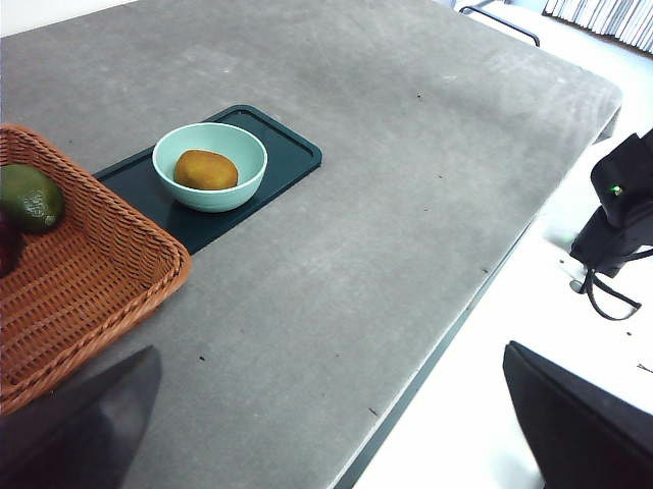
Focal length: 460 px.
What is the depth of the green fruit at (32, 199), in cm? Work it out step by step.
True size ~ 6.5 cm
Edges: (32, 166), (32, 231)
Size in the image = 231 - 166 = 65 px
Depth = focal length * true size / size in the image = 460 * 6.5 / 65 = 46.0 cm
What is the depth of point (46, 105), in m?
0.616
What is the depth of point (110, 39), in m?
0.744
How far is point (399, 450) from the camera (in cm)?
38.9
